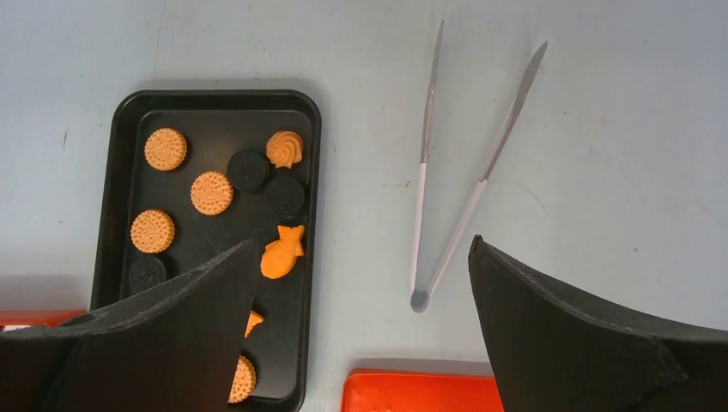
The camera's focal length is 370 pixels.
Q1. What distance is there between the surface at (282,139) and the surface at (652,172)? (in centimetres) Just the number.
A1. 37.6

Q2. Estimate the true distance between the surface at (429,147) and the surface at (670,274). (in centimetres) Just the number.
A2. 26.1

Q3. What distance is the surface at (429,147) from the camera at? (in centimetres) Just the number.
A3. 39.0

Q4. At what distance from the camera does the surface at (172,162) appear? (in centimetres) Just the number.
A4. 41.1

